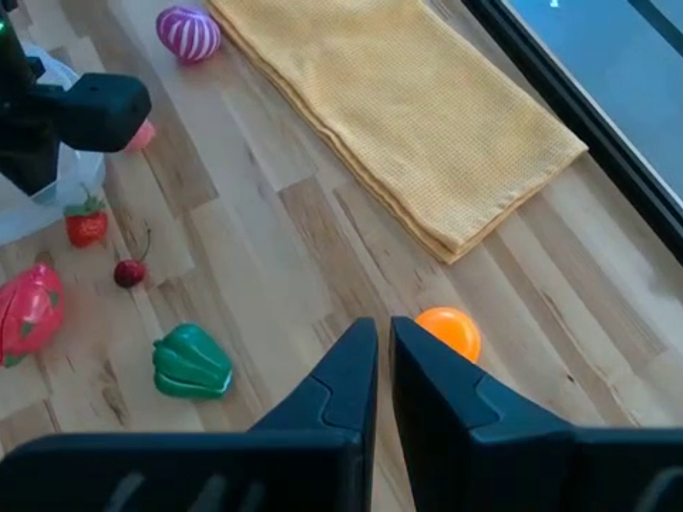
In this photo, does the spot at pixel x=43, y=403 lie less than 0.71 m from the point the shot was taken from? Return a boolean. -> true
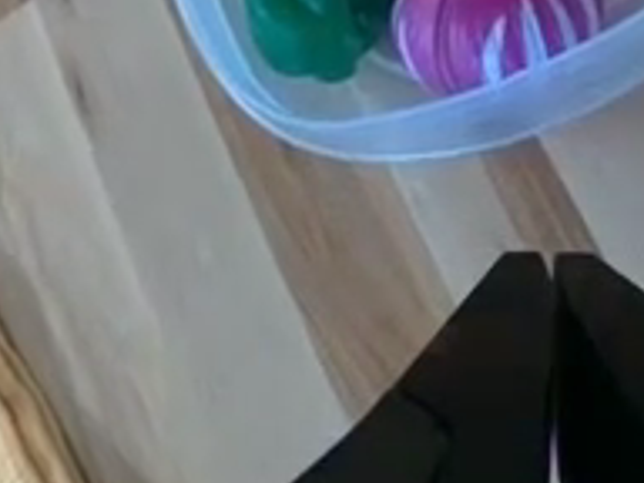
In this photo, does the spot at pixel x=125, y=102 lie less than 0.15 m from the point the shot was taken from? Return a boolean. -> false
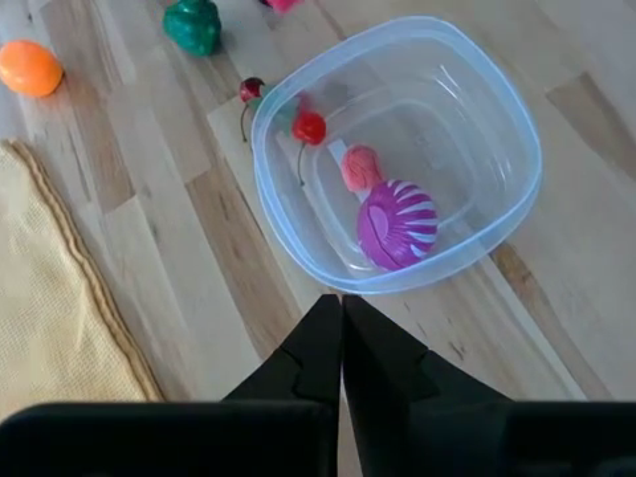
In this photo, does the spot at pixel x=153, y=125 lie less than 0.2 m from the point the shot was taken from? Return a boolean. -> false
